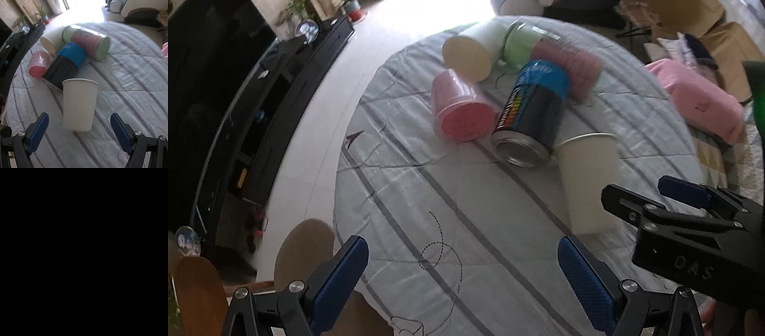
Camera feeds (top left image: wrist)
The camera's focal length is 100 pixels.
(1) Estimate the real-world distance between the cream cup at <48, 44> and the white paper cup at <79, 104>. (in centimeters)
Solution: 20.8
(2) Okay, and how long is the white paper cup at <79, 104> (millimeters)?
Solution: 91
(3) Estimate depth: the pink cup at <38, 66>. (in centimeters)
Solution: 22.1
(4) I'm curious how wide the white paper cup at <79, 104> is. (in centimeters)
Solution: 6.0
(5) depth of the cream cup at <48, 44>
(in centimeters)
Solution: 25.7
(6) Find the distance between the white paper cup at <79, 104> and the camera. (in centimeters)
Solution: 16.0
